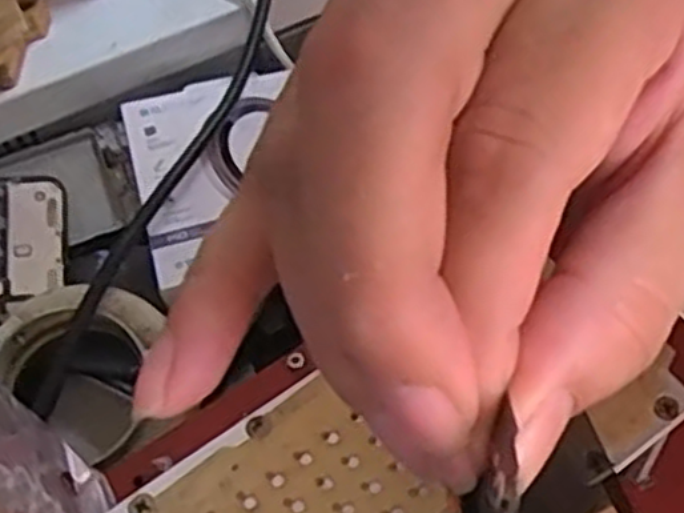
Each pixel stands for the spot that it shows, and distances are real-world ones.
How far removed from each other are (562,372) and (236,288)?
5.5cm

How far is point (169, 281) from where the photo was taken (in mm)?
404

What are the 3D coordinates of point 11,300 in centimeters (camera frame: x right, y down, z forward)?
(-14.9, 2.0, 42.0)

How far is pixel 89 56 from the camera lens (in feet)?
1.511

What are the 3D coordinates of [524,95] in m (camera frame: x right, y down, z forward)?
(0.027, -0.024, 0.133)

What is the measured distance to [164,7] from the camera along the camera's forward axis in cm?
46.8

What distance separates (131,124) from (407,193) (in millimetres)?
347

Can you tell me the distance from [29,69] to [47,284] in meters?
0.108

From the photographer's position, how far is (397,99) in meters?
0.117

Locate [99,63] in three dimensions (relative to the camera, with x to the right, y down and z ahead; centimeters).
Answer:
(-12.0, -9.6, 45.8)

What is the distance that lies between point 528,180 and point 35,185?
35.2cm

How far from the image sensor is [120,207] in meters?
0.450

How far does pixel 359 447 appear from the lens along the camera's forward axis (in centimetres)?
26.9

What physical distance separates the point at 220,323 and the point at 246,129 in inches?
12.06

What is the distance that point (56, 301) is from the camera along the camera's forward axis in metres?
0.389

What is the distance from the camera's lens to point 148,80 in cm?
47.9

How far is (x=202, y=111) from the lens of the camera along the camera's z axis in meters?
0.445
